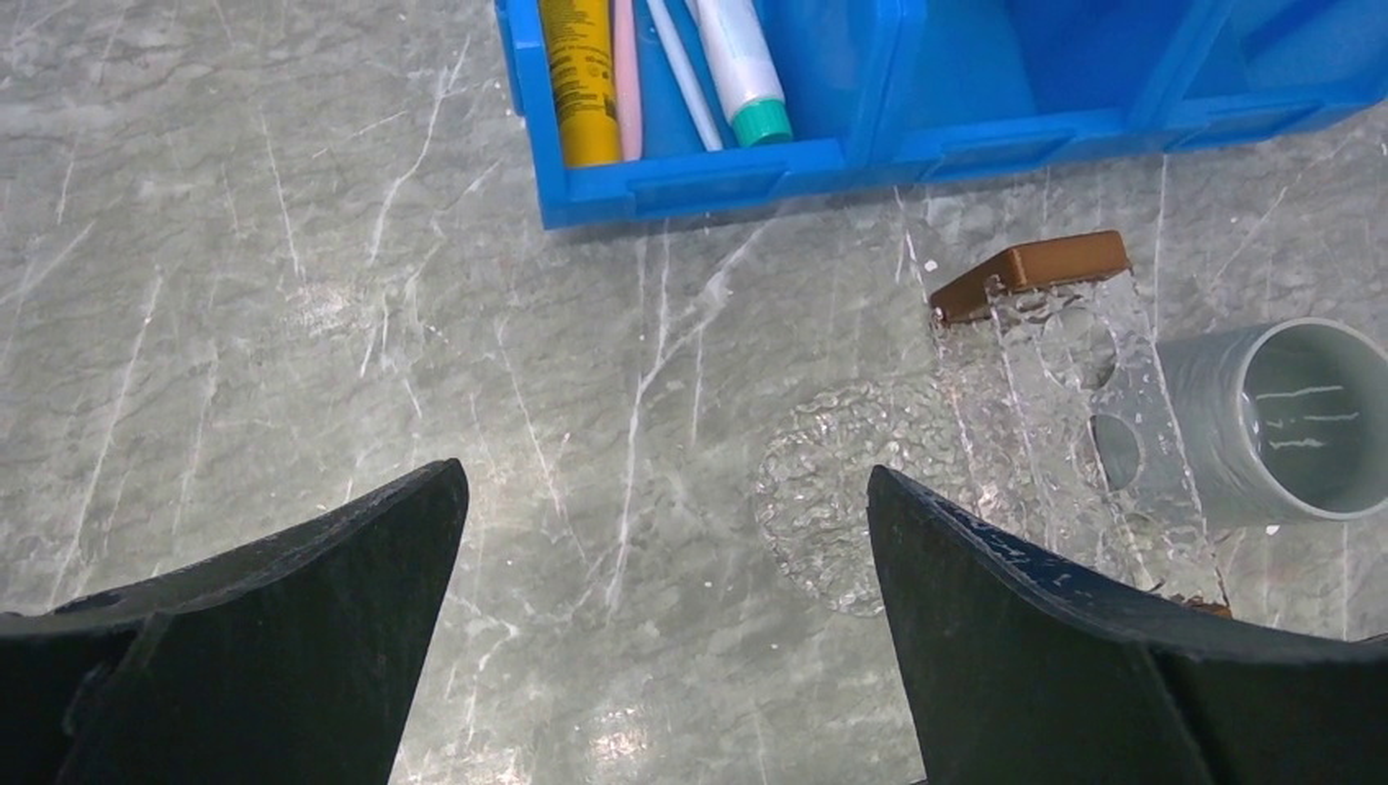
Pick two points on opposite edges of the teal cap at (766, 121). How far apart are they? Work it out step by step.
True size ~ 2.7 cm
Endpoints: (732, 126), (787, 119)
Size in the image = sqrt((787 - 732)**2 + (126 - 119)**2) = 55 px
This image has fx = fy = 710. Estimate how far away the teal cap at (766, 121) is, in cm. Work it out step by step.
Depth = focal length * true size / size in the image = 710 * 2.7 / 55 = 34.9 cm
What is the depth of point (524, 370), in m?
0.346
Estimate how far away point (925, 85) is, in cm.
40.1
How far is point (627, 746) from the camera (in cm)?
32.7
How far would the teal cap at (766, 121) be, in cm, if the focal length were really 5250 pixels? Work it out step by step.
Depth = focal length * true size / size in the image = 5250 * 2.7 / 55 = 257.7 cm
